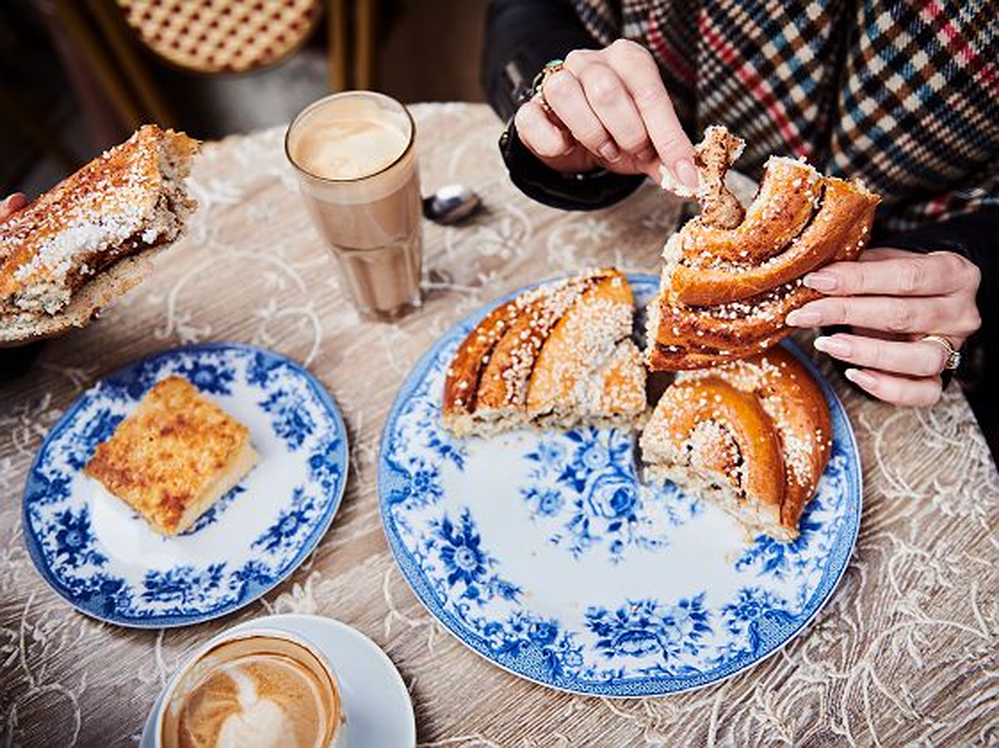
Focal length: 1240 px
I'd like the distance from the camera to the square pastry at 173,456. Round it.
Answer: 69 centimeters.
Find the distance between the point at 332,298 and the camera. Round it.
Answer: 79 centimeters.
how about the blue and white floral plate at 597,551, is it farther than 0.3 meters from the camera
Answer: Yes.
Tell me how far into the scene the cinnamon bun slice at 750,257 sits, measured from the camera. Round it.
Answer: 65 centimeters.
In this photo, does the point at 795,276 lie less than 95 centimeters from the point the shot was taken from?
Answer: Yes.
